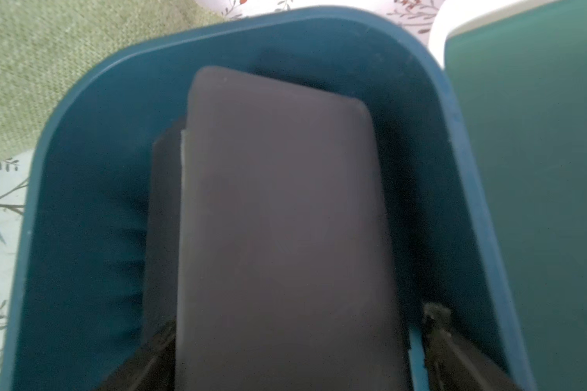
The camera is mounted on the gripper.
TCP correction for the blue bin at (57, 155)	left by 0.113 m, up by 0.045 m
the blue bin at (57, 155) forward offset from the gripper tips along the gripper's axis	0.047 m
